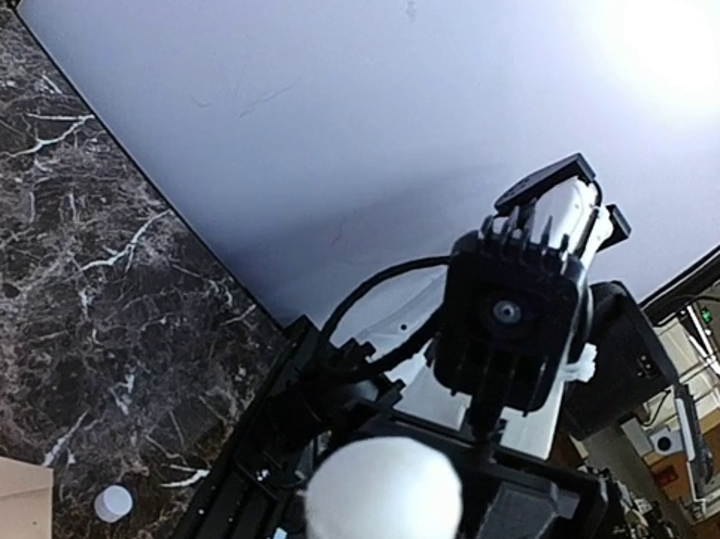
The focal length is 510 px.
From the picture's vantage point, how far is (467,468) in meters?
0.147

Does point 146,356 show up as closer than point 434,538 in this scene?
No

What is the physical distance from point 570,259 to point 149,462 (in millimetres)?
391

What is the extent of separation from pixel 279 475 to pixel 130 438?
0.166 meters

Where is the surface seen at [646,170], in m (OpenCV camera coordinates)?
(0.370, -0.130, 0.585)

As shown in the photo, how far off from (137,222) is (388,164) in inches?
12.57

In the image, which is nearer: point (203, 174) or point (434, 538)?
point (434, 538)

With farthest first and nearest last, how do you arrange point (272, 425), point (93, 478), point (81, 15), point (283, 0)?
1. point (81, 15)
2. point (283, 0)
3. point (272, 425)
4. point (93, 478)

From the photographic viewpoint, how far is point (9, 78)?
1.642 ft

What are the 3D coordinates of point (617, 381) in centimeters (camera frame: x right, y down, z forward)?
(11.4, 4.9, 20.3)

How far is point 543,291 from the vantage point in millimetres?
123

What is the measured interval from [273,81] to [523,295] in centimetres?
58.9

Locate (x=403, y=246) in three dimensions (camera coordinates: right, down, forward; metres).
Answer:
(0.058, -0.031, 0.681)

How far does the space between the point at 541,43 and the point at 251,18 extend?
0.372m

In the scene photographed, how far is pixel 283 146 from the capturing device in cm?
66.3

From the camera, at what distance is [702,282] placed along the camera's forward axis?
602mm

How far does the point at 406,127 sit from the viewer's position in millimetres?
627

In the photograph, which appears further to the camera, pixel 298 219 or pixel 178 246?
pixel 298 219

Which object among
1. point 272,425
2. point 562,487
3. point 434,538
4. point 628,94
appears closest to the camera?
point 434,538

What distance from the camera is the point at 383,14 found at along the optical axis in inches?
22.91

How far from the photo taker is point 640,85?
551mm

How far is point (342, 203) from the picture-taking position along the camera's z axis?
676 millimetres

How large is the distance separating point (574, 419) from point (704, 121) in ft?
1.812
